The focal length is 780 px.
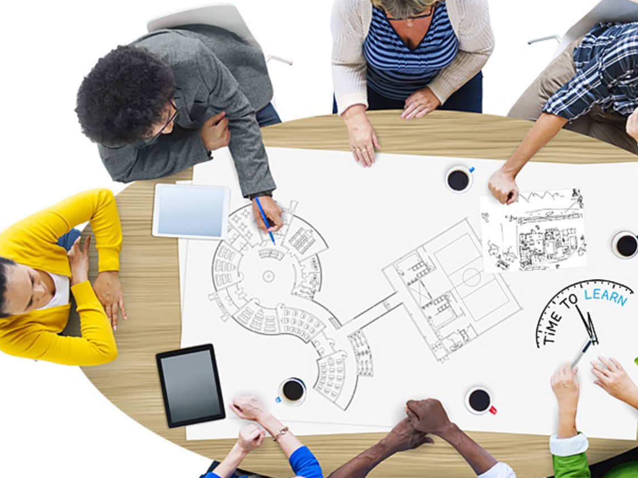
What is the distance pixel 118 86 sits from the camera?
240 cm

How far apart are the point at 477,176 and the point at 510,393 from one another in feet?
2.53

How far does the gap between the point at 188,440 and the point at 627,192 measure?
176 cm

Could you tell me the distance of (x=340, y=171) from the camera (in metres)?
2.78

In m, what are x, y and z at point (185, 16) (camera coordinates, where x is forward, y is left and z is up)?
(2.91, 0.47, 0.79)

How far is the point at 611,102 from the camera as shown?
269 centimetres

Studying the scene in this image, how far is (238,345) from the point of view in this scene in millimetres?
2749

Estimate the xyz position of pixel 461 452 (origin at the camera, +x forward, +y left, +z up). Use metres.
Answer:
(2.58, -0.48, -0.73)

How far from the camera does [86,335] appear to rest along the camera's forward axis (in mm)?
2710

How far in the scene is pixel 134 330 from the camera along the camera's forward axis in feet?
9.18

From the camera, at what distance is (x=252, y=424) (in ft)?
8.90

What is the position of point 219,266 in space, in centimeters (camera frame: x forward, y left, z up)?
(278, 34, -10)

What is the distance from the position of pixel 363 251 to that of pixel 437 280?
280 millimetres

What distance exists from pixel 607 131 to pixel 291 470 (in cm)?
169

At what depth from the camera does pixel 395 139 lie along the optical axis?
279cm

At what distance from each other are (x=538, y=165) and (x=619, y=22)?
2.13 ft

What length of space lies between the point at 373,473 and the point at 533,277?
879mm

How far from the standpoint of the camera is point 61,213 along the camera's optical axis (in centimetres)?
271
